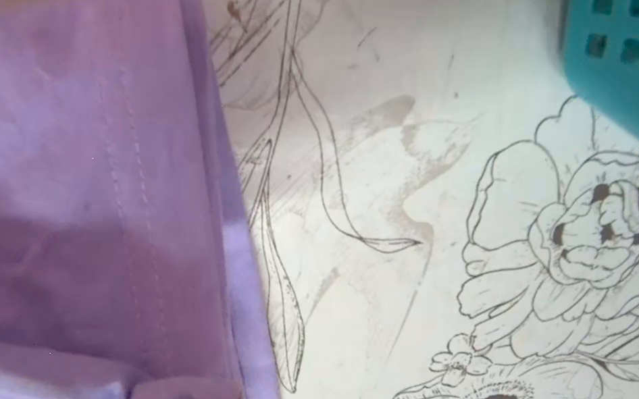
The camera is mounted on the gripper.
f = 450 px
distance from camera to pixel (637, 129) ... 137 millimeters
distance from camera to pixel (550, 264) ... 198 millimeters
deeper object, pixel (133, 182) vs pixel (369, 365) ... Pixel (369, 365)
pixel (497, 285) camera distance ... 193 millimeters
depth reading for pixel (574, 295) ... 207 millimeters
